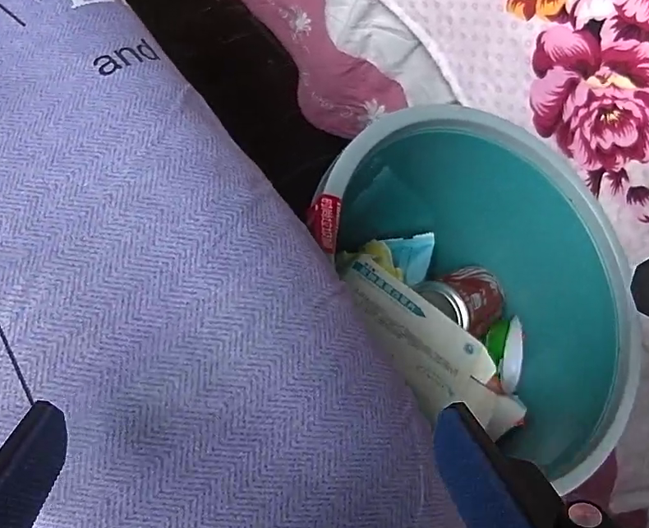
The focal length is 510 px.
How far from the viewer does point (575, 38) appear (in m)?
0.325

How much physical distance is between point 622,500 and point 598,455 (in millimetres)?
267

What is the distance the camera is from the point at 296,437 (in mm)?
145

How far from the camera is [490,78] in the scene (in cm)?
39.4

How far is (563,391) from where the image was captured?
13.07 inches

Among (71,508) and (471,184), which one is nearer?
(71,508)

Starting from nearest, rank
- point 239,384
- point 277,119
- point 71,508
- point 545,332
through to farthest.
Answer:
1. point 71,508
2. point 239,384
3. point 545,332
4. point 277,119

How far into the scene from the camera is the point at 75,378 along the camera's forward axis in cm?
12.9

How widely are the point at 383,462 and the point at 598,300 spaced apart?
250 mm

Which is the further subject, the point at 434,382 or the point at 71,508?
the point at 434,382

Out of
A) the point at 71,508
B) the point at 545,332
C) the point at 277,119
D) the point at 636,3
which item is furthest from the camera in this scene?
the point at 277,119

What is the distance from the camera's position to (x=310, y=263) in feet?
0.563

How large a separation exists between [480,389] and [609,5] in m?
0.294

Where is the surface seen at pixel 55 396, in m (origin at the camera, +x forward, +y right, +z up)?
(0.125, -0.075, -0.038)

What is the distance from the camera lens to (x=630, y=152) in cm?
33.1

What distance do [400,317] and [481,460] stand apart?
0.741 feet

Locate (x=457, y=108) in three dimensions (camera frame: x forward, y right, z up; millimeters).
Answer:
(304, 87, 98)

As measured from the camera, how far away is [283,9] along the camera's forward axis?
57.0cm

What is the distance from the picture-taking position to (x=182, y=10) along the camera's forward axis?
2.907 feet

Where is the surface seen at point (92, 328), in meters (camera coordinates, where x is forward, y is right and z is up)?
(0.136, -0.068, -0.019)

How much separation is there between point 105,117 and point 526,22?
1.093 feet

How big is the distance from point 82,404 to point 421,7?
425 millimetres
